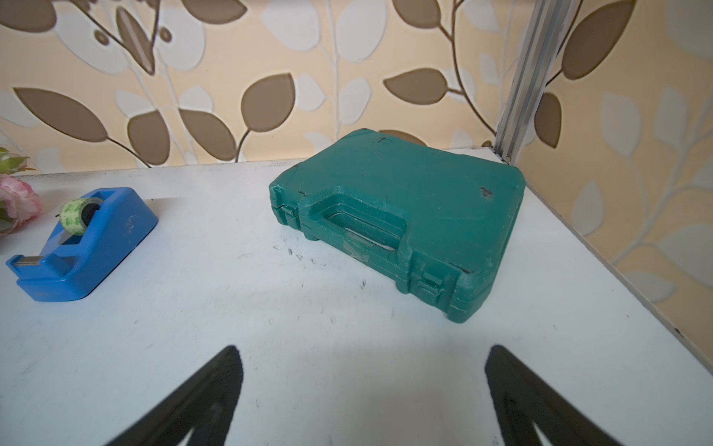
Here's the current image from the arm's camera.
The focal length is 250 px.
Camera view: the blue tape dispenser left or right of the gripper? Answer: I'm going with left.
Camera view: the green case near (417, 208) left or right of the gripper? Answer: I'm going with right.
Need depth of the green case from the camera. Answer: 23.8cm.
